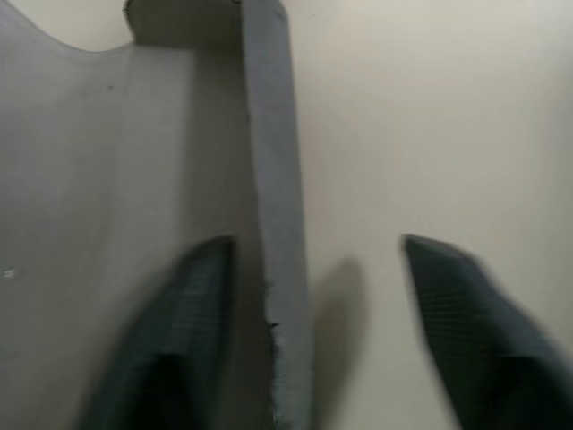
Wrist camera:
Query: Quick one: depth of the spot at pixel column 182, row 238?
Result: 0.108m
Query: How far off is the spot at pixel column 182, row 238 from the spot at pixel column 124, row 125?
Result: 0.050m
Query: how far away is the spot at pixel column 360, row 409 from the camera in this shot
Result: 0.095m
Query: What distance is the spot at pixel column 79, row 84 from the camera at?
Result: 0.133m
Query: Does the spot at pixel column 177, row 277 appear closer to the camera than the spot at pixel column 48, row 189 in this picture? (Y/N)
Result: Y
